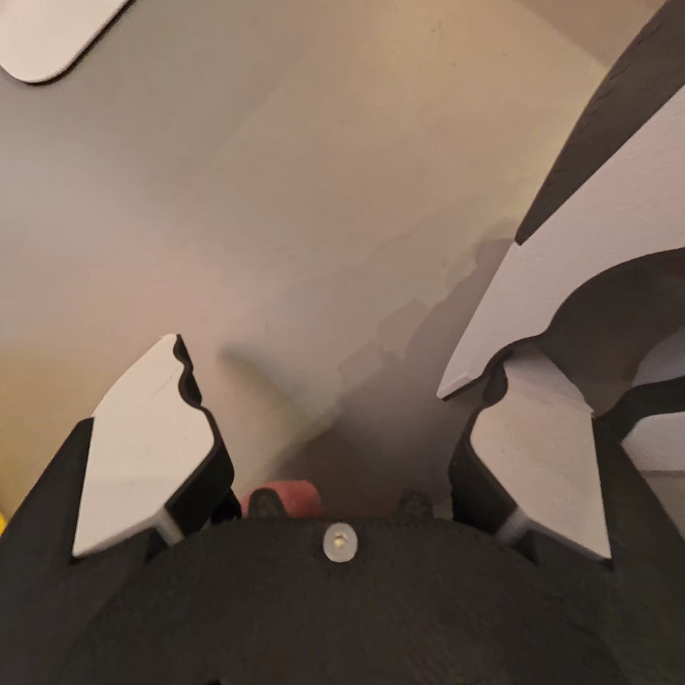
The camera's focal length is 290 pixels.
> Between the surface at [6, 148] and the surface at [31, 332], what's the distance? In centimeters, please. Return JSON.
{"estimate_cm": 12.4}
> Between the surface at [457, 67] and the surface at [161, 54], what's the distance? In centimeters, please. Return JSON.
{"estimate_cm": 17.7}
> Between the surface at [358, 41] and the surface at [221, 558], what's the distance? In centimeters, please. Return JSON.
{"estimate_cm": 23.5}
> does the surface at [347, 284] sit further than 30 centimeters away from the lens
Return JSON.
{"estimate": false}
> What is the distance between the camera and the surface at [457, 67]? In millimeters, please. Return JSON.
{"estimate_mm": 151}
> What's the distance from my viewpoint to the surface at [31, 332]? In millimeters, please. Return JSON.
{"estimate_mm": 165}
